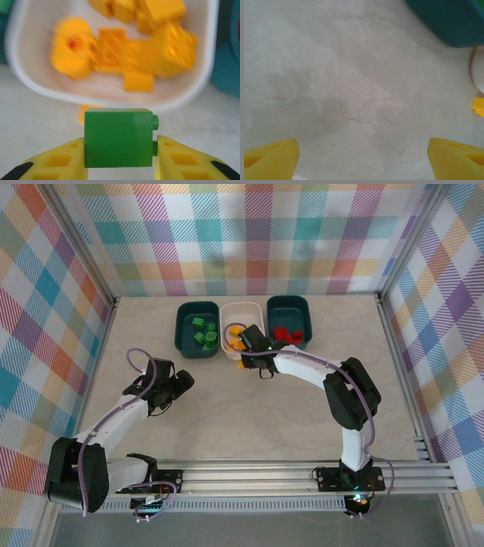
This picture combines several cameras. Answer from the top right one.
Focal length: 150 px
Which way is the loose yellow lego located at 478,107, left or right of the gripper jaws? The loose yellow lego located at 478,107? right.
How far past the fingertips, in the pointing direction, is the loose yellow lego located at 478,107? The loose yellow lego located at 478,107 is 13.0 cm ahead.
